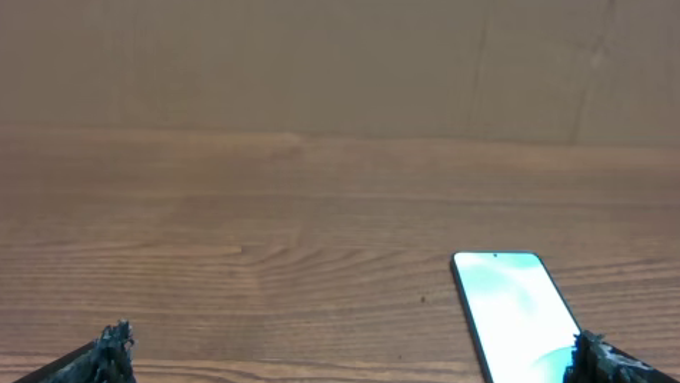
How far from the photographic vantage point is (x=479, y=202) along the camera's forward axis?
47.6 centimetres

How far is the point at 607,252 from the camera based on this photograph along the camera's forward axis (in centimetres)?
40.6

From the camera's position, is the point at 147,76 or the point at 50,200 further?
the point at 147,76

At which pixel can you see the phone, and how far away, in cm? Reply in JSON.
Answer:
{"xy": [515, 332], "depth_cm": 31.3}

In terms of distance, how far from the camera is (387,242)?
413mm

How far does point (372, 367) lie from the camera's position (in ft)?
0.966

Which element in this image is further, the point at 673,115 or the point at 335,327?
the point at 673,115

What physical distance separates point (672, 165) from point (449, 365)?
1.515ft

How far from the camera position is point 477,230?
0.431 m

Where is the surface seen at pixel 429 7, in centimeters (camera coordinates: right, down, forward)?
(10.6, -21.6, 54.4)

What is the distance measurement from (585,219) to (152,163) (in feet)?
1.542

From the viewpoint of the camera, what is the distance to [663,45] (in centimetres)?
55.6

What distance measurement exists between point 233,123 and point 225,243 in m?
0.253

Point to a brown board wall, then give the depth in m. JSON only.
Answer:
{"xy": [356, 25], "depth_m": 0.556}

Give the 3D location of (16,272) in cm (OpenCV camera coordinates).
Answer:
(-25.3, 6.3, 36.8)

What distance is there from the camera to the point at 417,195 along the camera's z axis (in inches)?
19.10

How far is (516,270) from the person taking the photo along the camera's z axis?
14.50 inches

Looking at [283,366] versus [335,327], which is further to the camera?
[335,327]

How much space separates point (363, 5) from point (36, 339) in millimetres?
455
